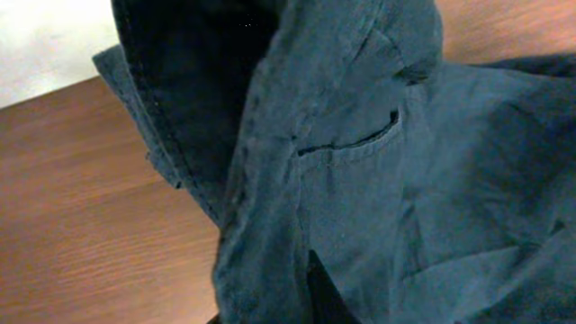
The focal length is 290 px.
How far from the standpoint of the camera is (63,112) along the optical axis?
1.181 ft

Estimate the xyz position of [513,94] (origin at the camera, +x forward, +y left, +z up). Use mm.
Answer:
(279, -216, 66)

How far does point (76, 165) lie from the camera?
0.350m

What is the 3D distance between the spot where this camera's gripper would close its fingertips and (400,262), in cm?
20.0

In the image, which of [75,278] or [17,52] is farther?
[75,278]

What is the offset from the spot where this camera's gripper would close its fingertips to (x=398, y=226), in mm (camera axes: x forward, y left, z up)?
(168, -99, -24)

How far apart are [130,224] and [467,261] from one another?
1.146ft

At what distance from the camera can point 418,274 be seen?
0.258 metres

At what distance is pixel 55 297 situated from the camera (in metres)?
0.336

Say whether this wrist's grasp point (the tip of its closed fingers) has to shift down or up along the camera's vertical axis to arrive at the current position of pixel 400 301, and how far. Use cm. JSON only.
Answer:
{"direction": "down", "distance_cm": 8.9}

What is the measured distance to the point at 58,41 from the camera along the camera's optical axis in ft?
0.953

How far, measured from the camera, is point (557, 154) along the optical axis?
10.25 inches

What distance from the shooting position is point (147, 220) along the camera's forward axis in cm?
33.2

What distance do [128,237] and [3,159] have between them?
7.82 inches

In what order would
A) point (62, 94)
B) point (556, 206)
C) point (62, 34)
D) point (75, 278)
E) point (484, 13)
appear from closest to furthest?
point (556, 206) → point (62, 34) → point (484, 13) → point (75, 278) → point (62, 94)

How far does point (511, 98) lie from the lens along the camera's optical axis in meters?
0.278

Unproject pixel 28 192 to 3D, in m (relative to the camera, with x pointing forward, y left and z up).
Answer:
(0.355, 0.320, -0.036)

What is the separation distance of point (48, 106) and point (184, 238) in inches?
9.65

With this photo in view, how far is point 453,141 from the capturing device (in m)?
0.272

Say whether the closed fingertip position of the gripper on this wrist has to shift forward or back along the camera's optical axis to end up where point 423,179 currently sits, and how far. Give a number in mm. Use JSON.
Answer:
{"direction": "forward", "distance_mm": 174}

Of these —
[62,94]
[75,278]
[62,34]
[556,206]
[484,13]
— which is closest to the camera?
[556,206]

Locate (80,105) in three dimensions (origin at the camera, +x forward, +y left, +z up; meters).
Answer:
(0.358, 0.259, 0.070)

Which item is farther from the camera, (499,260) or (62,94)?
(62,94)

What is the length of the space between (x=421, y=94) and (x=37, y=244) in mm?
460

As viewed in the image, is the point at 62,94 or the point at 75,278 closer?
the point at 75,278

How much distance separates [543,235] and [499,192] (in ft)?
0.156

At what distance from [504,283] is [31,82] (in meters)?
0.538
